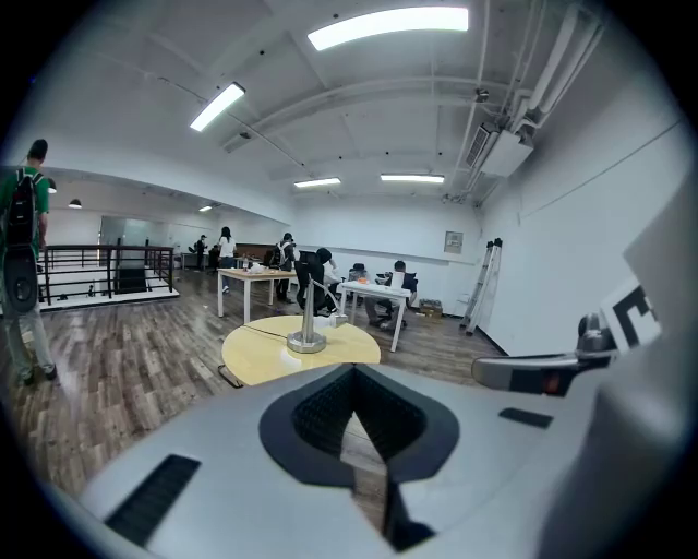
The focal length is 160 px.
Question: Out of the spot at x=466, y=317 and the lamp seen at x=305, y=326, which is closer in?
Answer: lamp seen at x=305, y=326

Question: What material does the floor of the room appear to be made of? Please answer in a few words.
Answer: Wood or wood-look planks

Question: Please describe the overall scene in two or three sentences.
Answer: The photo shows a wide, distorted view of a spacious indoor room with pale walls and bright ceiling lights. Several people are gathered around or near white-legged tables, while a round yellowish table holding a metallic object stands closer to the camera. A gripper with dark jaws fills the lower part of the view.

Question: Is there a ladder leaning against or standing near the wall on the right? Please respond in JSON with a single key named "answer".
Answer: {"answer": "yes"}

